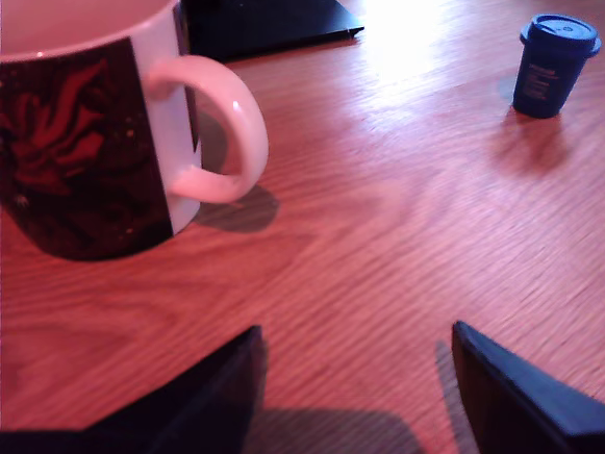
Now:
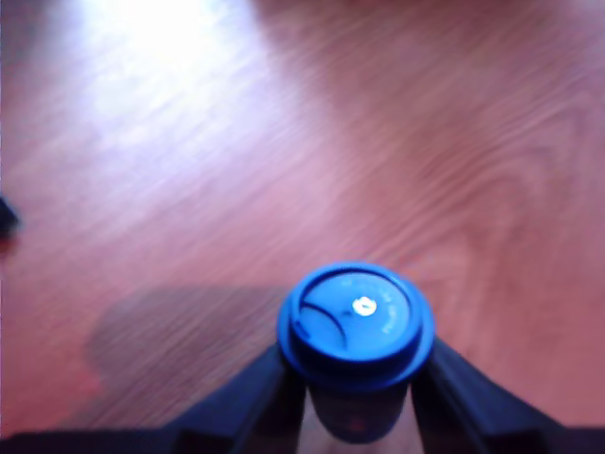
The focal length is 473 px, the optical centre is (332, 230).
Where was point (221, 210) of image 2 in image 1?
[476, 47]
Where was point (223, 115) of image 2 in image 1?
[475, 14]
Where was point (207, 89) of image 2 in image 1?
[465, 3]
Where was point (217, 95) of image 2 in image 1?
[471, 6]
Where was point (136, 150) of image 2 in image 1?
[423, 21]
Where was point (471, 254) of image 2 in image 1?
out of view
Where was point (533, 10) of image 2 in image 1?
out of view
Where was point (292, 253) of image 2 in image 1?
hidden
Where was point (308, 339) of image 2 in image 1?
moved
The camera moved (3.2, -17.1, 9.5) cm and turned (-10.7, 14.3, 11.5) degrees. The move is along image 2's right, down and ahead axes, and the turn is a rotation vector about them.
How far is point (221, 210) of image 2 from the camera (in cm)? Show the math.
In image 1: (476, 47)
Lens distortion: small
Without the rotation = (476, 47) rotated by (10.7, -14.3, -11.5) degrees = (312, -70)
Shift in y = -70 - 210 = -280 px
Pixels from centre = -70 - 230 = -300 px
Depth = (focal length * move down - pixels from centre * move ahead) / shift = (473 * (-17.1) - (-300) * 9.5) / (-280) = (-8088.3 - (-2850)) / (-280) = -5238.3 / (-280) = 18.7 cm
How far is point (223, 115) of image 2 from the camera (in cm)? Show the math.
In image 1: (475, 14)
Lens distortion: small
Without the rotation = (475, 14) rotated by (10.7, -14.3, -11.5) degrees = (304, -109)
Shift in y = -109 - 115 = -224 px
Pixels from centre = -109 - 230 = -339 px
Depth = (focal length * move down - pixels from centre * move ahead) / shift = (473 * (-17.1) - (-339) * 9.5) / (-224) = (-8088.3 - (-3220.5)) / (-224) = -4867.8 / (-224) = 21.7 cm
